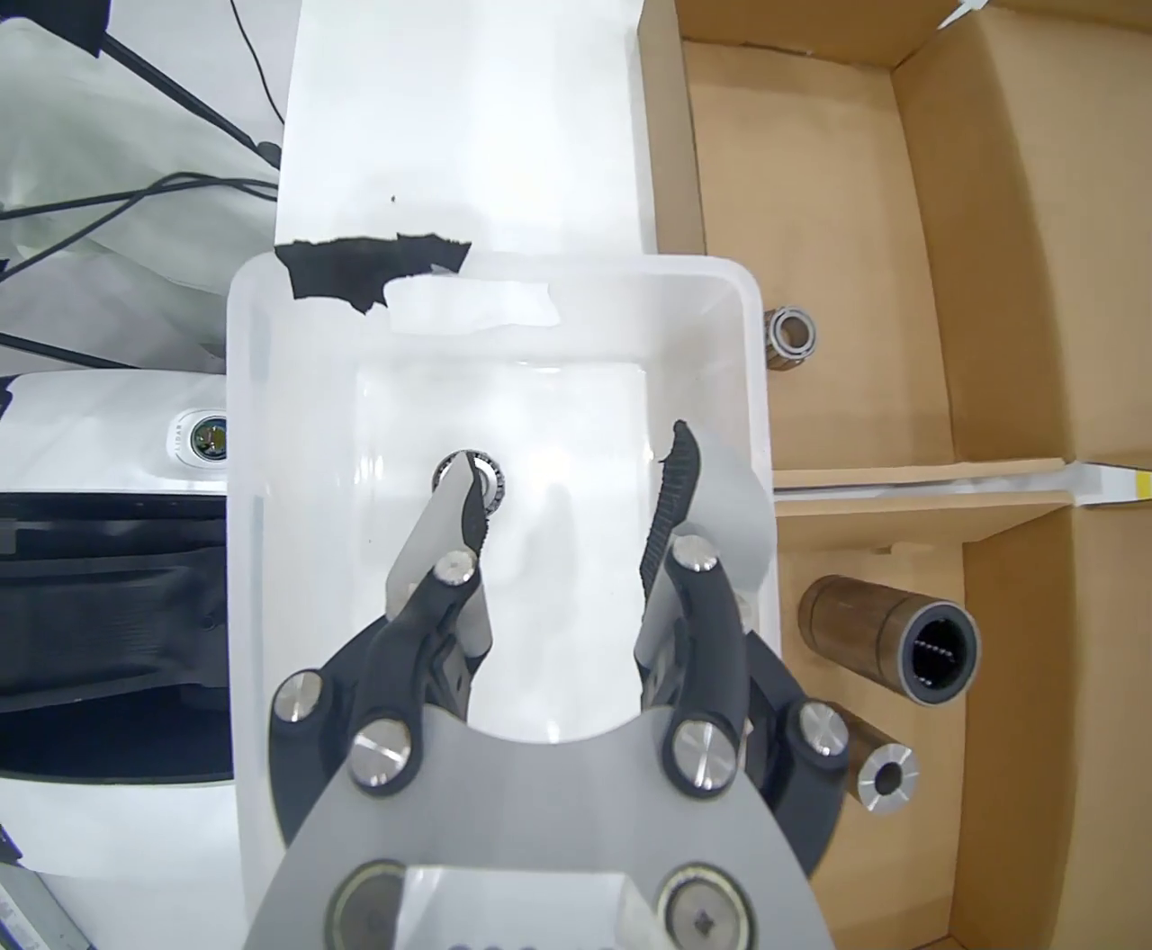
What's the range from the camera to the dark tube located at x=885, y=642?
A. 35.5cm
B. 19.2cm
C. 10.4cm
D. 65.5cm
B.

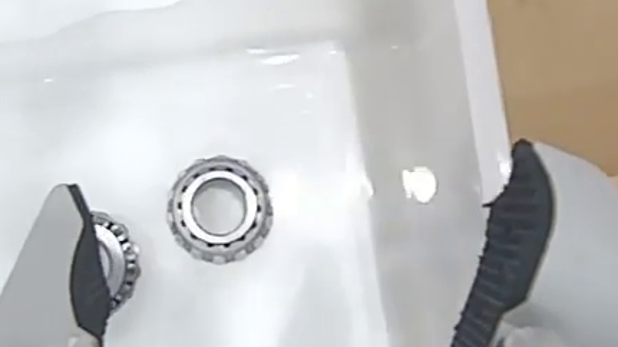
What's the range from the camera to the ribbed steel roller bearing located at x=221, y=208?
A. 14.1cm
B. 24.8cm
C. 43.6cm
B.

